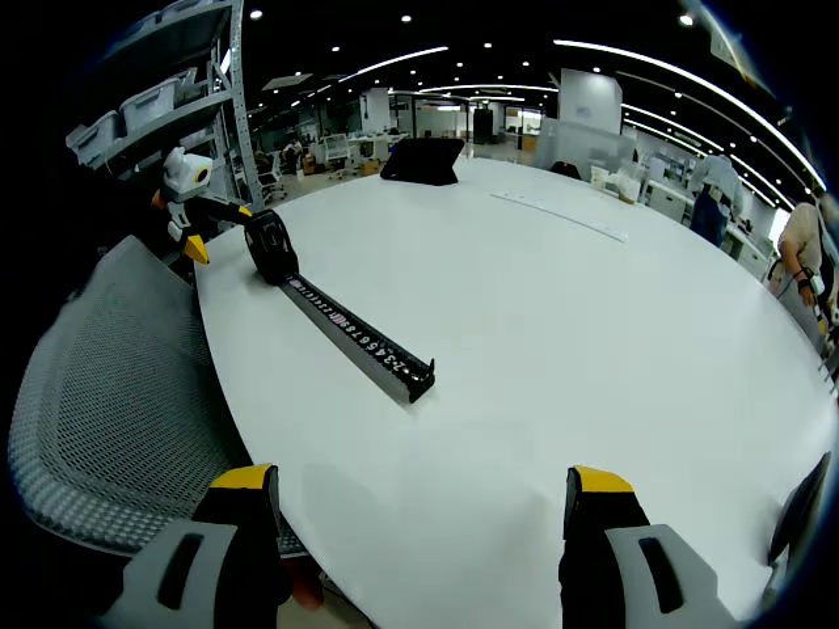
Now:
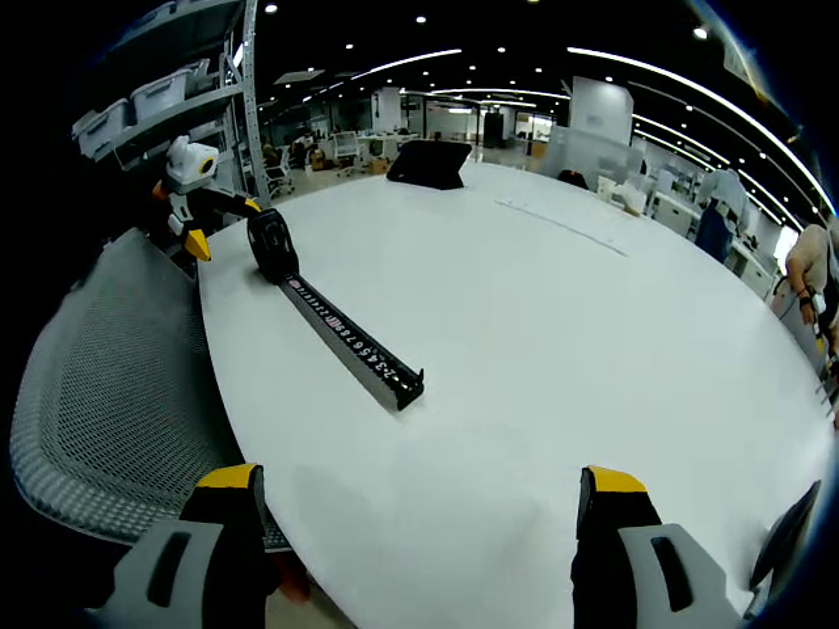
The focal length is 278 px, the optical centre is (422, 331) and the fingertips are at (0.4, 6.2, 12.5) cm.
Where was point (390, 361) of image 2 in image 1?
[398, 353]
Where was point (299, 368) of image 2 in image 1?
[305, 367]
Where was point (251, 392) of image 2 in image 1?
[256, 393]
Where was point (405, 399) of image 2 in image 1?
[417, 390]
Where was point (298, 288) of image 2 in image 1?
[299, 288]
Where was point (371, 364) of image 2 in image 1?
[380, 358]
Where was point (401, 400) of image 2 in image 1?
[413, 392]
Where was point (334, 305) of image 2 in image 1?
[338, 302]
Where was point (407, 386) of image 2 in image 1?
[418, 377]
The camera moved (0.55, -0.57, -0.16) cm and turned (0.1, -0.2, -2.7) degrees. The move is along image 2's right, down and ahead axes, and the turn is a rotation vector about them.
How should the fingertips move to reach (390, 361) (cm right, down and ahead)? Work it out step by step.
In image 1: (398, 353)
Lens distortion: small
Without the rotation = (398, 353) rotated by (-0.1, 0.2, 2.7) degrees = (398, 352)
Shift in y = 352 - 361 = -9 px, too small to triangulate
Estimated depth: about 19.8 cm
Right of the camera = (x - centre x) * depth / focal length = (390 - 422) * 19.8 / 278 = -2.3 cm
Down from the camera = (y - centre y) * depth / focal length = (361 - 331) * 19.8 / 278 = 2.1 cm
From the fingertips = (right, down, depth) - fingertips = (-2.3, 2.1, 19.8) - (0.4, 6.2, 12.5) = (-2.7, -4.1, 7.3) cm
Between the fingers? no
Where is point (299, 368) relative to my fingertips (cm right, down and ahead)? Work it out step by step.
In image 1: (305, 367)
Lens distortion: small
Without the rotation = (305, 367) rotated by (-0.1, 0.2, 2.7) degrees = (305, 362)
Shift in x = 305 - 299 = 6 px, too small to triangulate
Estimated depth: about 20.5 cm
Right of the camera: about -9.8 cm
Down from the camera: about 2.9 cm
From the fingertips = (right, down, depth) - fingertips = (-9.8, 2.9, 20.5) - (0.4, 6.2, 12.5) = (-10.2, -3.3, 8.0) cm
Between the fingers? no
